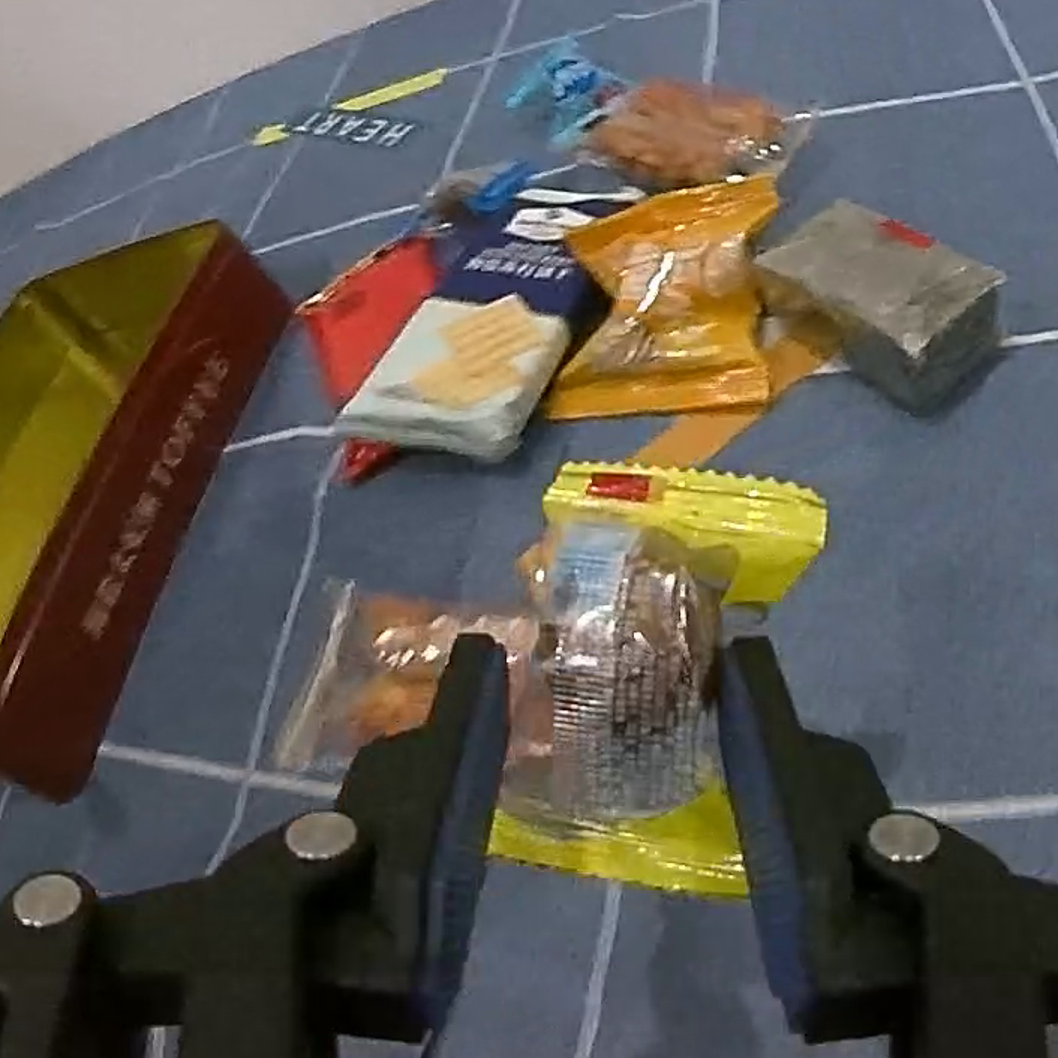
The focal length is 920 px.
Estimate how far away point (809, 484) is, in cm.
23.1
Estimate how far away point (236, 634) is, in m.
0.27
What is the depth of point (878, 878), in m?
0.07
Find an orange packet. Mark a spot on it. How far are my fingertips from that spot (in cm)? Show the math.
Where the fingertips would meet: at (615, 670), depth ≈ 12.9 cm
Orange packet: at (679, 336), depth ≈ 26.0 cm
Ahead = object depth - fingertip depth = 26.0 - 12.9 = 13.1 cm
Right of the fingertips ≈ 1.9 cm
Down from the fingertips ≈ -5.9 cm
Distance = √(ahead² + right² + down²) = √(13.1² + 1.9² + (-5.9)²) = 14.5 cm
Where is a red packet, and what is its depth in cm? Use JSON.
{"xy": [363, 309], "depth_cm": 33.3}
